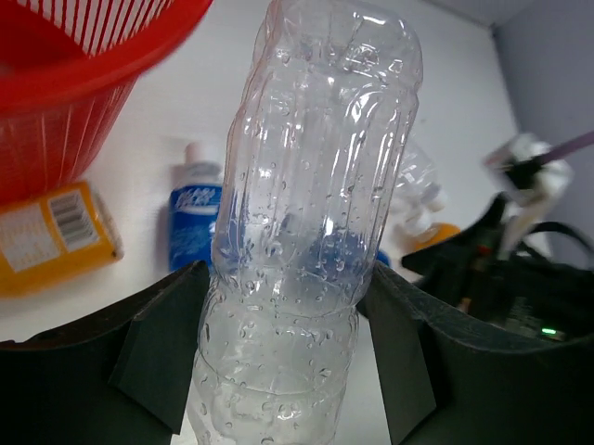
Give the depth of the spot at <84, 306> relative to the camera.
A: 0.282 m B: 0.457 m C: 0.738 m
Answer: A
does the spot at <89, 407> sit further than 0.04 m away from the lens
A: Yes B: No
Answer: A
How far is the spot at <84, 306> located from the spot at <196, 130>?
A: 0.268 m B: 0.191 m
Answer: B
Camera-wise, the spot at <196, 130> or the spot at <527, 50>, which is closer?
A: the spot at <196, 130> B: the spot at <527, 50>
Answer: A
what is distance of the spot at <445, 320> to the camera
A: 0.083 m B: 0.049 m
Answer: A
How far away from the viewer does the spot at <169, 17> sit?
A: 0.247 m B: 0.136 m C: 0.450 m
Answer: B
